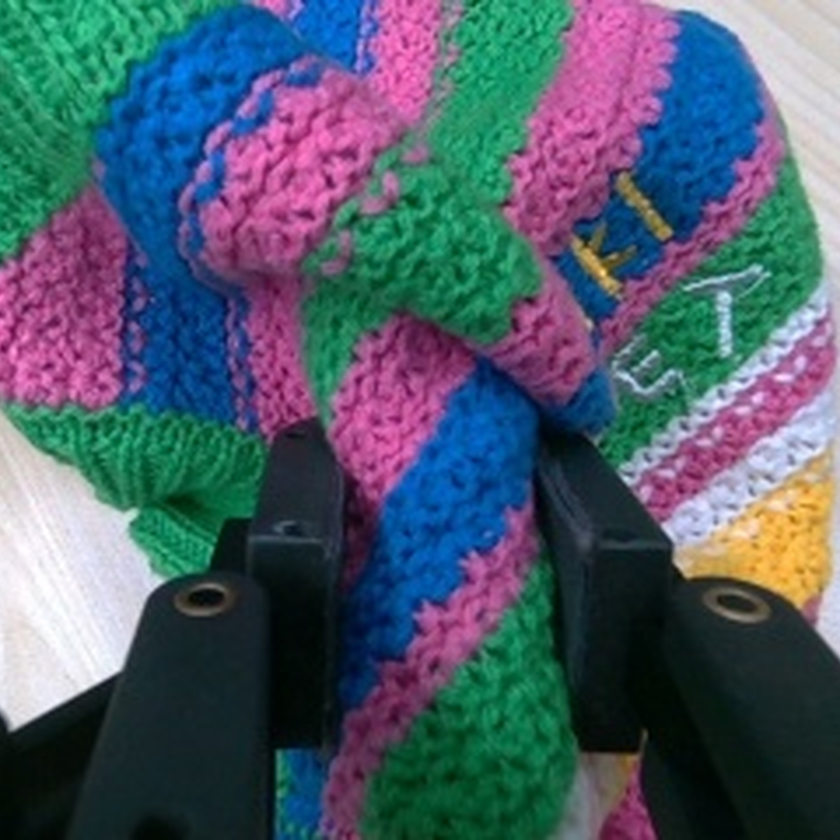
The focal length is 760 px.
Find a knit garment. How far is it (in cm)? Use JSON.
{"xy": [414, 218], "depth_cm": 6.9}
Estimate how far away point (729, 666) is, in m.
0.058
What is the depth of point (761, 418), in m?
0.094
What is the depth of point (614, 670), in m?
0.071
